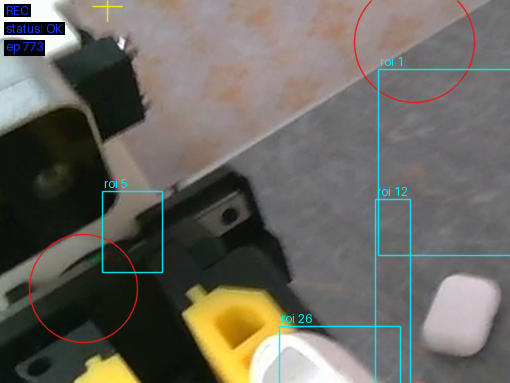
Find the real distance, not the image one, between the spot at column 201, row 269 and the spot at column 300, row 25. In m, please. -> ~0.614m
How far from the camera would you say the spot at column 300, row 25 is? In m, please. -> ~0.746m
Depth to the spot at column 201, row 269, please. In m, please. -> ~0.171m
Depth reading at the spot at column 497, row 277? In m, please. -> ~0.448m
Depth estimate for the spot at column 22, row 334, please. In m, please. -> ~0.176m
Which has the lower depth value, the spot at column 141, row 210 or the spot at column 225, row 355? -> The spot at column 225, row 355
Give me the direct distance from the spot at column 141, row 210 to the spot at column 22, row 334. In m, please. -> ~0.046m
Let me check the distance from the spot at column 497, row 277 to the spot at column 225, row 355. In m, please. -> ~0.345m
